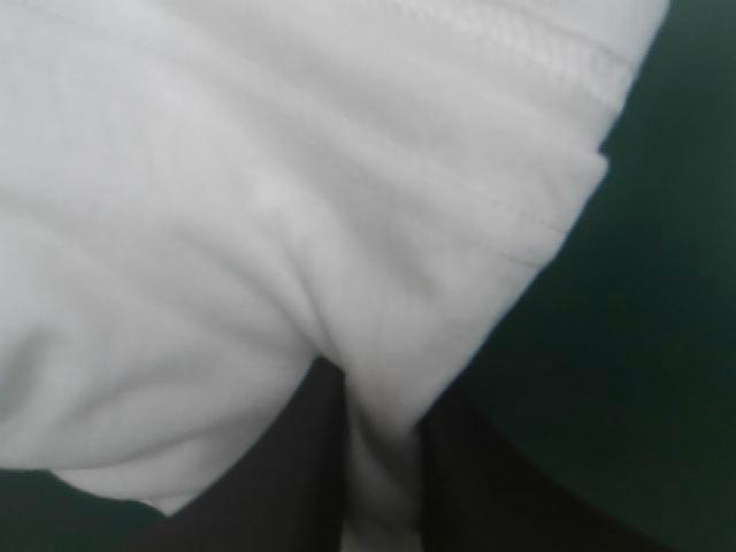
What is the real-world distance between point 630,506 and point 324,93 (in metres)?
0.095

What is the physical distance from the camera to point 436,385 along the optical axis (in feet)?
0.328

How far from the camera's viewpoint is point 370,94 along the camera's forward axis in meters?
0.098

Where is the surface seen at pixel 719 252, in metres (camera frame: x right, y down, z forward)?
(0.056, 0.000, 0.091)

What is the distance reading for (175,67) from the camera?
0.359 ft

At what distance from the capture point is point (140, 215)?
113 mm

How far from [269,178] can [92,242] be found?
0.131 feet

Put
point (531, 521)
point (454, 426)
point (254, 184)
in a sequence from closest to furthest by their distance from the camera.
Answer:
point (531, 521), point (454, 426), point (254, 184)

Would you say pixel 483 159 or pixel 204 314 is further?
pixel 204 314

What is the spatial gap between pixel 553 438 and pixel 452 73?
71 millimetres

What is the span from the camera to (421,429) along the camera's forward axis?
0.096m

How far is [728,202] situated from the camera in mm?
90

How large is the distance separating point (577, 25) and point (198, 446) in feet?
0.362

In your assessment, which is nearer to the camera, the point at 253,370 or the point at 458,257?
the point at 458,257

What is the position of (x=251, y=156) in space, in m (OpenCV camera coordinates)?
(-0.022, -0.018, 0.109)

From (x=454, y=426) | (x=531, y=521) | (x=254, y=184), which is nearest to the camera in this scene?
(x=531, y=521)

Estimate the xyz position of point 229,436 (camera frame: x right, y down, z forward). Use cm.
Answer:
(-2.9, 4.0, 12.2)

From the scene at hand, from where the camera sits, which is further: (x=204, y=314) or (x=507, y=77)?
(x=204, y=314)

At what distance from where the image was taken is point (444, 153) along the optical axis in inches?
3.83

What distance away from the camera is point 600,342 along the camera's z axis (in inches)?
4.06

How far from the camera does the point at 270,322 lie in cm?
11.4

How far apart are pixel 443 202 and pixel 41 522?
0.536ft

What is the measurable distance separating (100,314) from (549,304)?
8.9cm
